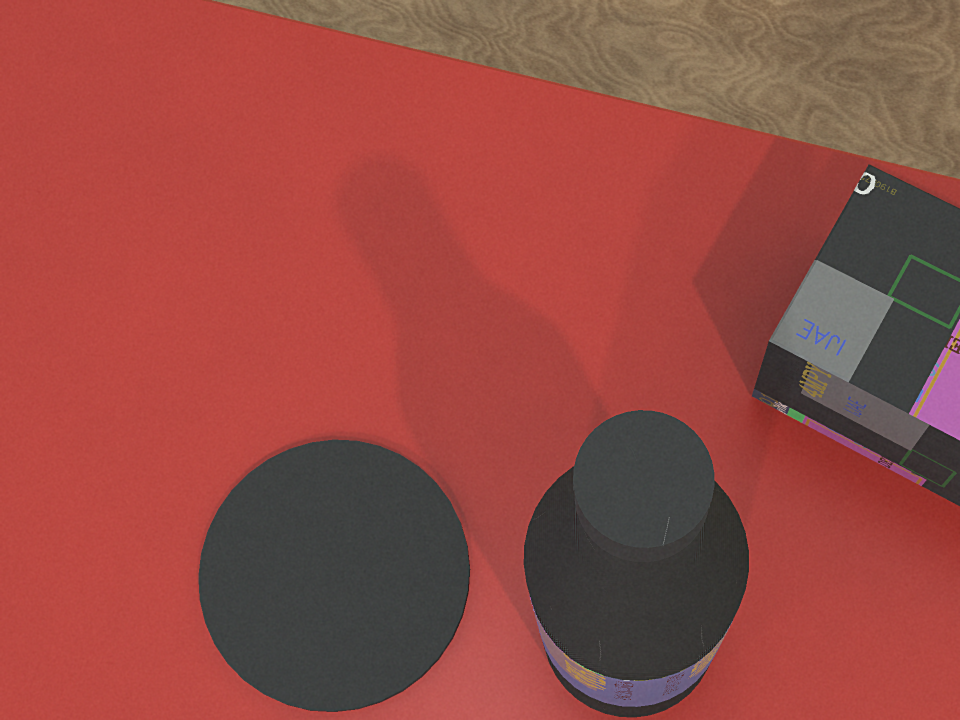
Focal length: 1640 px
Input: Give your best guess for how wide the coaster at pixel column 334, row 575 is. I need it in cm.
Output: About 9.6cm.
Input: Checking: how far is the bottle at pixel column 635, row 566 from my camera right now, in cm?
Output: About 36.7cm.
